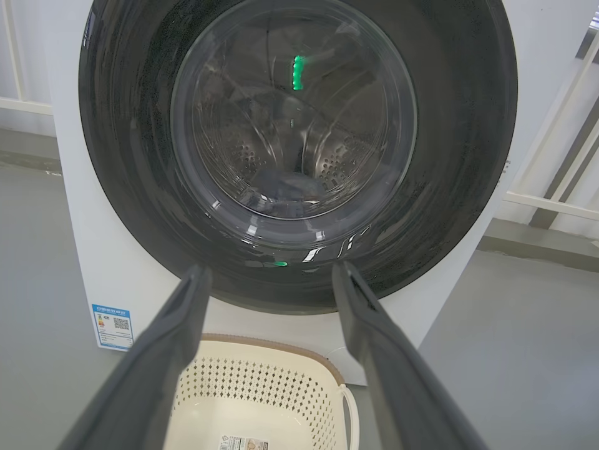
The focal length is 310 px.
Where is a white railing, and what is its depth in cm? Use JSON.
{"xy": [581, 155], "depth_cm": 110.7}
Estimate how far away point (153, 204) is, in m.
0.373
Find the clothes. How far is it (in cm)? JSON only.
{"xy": [288, 187], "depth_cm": 41.3}
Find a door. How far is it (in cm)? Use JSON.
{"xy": [132, 156], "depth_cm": 34.7}
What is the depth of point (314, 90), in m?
0.346
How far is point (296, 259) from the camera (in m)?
0.414
